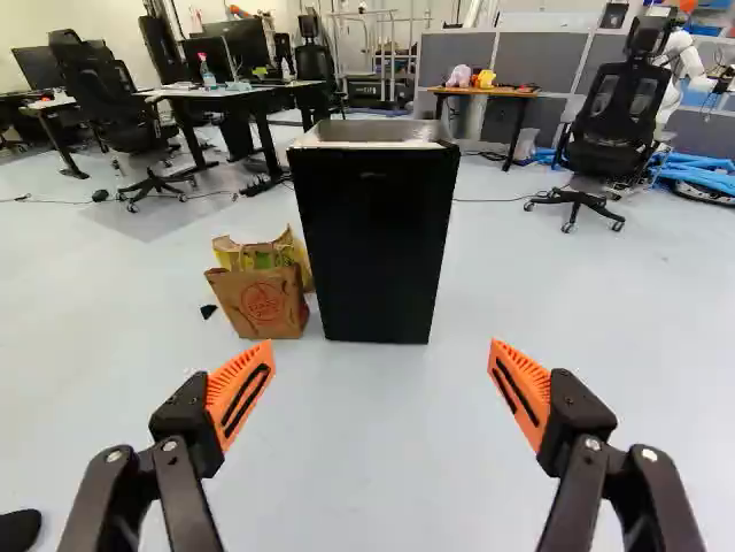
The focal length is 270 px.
How much distance separates the camera from the surface at x=495, y=500, in m? -> Approximately 0.76 metres.
Which is more close to camera, the surface at x=199, y=353 or the surface at x=177, y=219? -> The surface at x=199, y=353.
The surface at x=199, y=353 and the surface at x=84, y=84: distance, in m? -> Approximately 1.91 metres.
Range to the surface at x=559, y=158, in m? -> Approximately 1.98 metres.
How distant is the surface at x=477, y=332 from the surface at x=495, y=500, in m? -> Approximately 0.62 metres.
